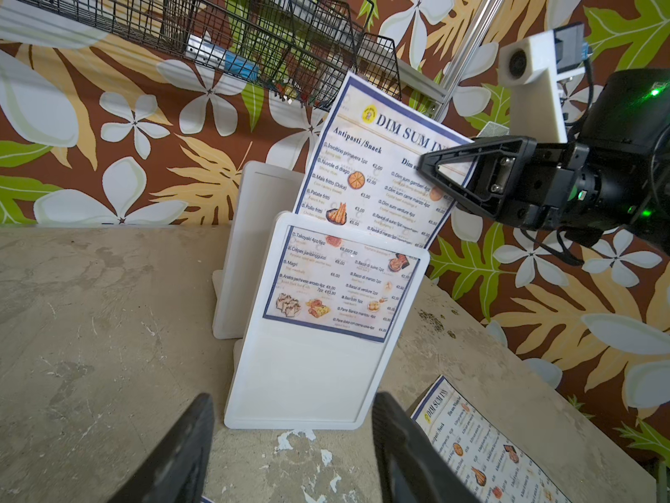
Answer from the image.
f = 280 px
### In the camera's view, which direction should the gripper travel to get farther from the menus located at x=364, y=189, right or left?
left

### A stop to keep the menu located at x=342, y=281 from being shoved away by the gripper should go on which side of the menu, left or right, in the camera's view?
right

